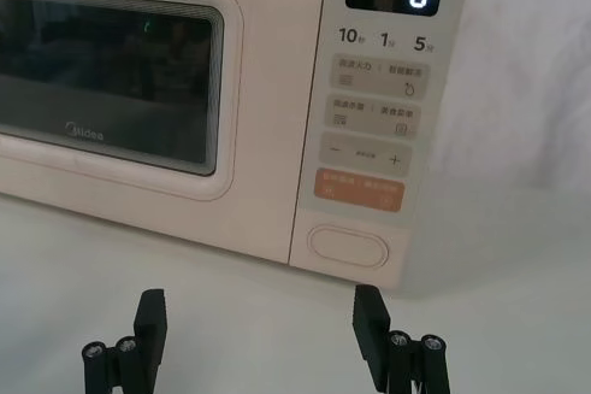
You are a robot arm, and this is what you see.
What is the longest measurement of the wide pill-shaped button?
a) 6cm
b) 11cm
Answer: a) 6cm
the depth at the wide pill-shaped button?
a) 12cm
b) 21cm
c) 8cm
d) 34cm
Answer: d) 34cm
